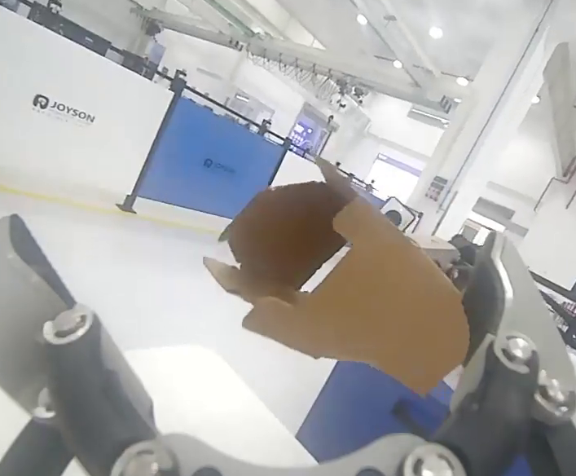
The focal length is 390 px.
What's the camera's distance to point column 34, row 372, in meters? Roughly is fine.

~0.08m

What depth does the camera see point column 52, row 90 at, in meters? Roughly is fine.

~2.61m

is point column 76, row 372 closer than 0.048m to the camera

nope

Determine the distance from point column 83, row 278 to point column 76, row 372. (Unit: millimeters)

~2276mm

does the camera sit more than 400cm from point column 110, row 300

nope

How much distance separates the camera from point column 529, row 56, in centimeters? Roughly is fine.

~511cm

